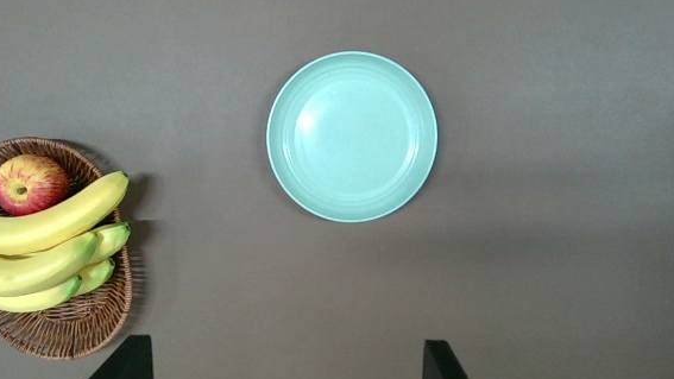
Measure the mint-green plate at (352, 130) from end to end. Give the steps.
True span ~ 19.8 cm
Edge pixels: (351, 51), (351, 221)
Span in the image = 221 - 51 = 170 px
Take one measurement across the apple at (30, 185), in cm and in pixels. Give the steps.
True span ~ 6.6 cm
Edge pixels: (30, 155), (30, 213)
Span in the image = 213 - 155 = 58 px
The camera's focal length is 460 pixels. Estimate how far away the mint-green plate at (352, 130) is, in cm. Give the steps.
Distance from the camera = focal length * true span / span in the image = 460 * 19.8 / 170 = 53.6 cm
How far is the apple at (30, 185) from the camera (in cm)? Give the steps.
Distance from the camera = focal length * true span / span in the image = 460 * 6.6 / 58 = 52.3 cm
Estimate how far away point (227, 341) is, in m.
0.600
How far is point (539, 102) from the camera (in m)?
0.550
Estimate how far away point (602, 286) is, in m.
0.576
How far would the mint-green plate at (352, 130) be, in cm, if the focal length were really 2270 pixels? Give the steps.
Distance from the camera = focal length * true span / span in the image = 2270 * 19.8 / 170 = 264.4 cm
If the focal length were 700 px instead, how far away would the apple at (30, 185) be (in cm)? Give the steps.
Distance from the camera = focal length * true span / span in the image = 700 * 6.6 / 58 = 79.7 cm
